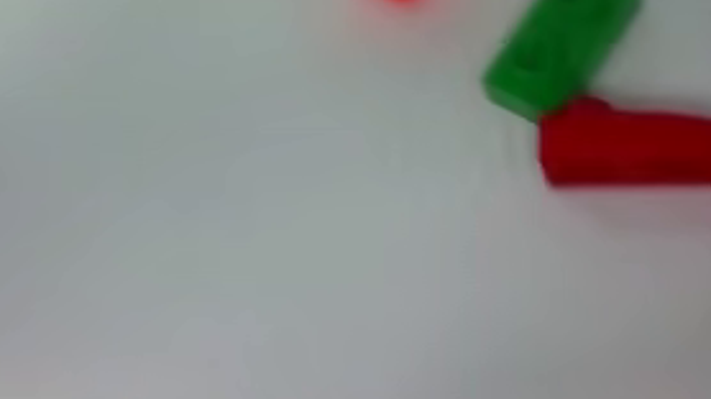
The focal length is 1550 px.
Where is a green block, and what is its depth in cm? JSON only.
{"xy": [553, 54], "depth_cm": 29.3}
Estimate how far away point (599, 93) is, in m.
0.296
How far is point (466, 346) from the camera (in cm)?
28.2
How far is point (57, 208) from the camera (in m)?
0.321
